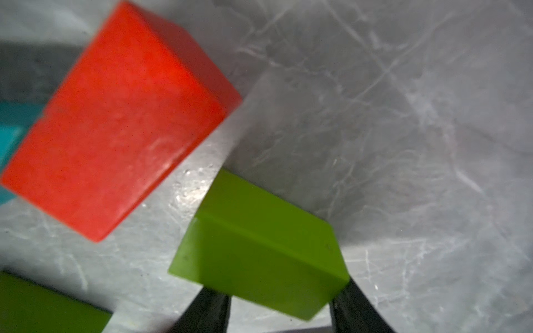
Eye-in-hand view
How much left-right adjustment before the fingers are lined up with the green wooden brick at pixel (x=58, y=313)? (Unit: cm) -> left: 11.8
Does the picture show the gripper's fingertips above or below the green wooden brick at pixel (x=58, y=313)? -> above
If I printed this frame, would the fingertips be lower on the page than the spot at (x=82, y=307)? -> no
